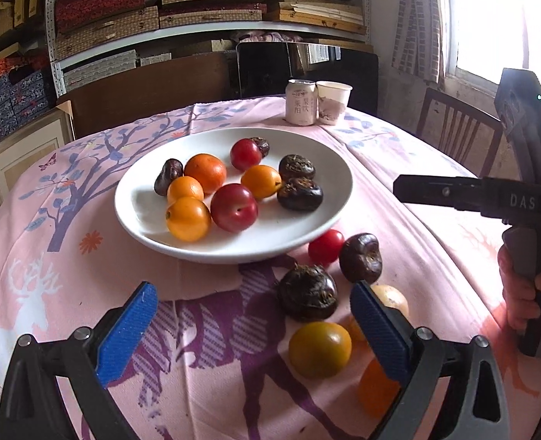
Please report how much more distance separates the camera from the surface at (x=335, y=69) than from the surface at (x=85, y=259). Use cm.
96.7
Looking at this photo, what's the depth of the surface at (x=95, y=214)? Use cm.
23.1
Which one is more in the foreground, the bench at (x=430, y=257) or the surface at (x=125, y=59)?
bench at (x=430, y=257)
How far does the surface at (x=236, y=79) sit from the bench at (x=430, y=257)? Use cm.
117.8
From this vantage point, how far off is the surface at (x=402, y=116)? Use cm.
128.8
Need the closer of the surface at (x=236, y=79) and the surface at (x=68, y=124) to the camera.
surface at (x=68, y=124)
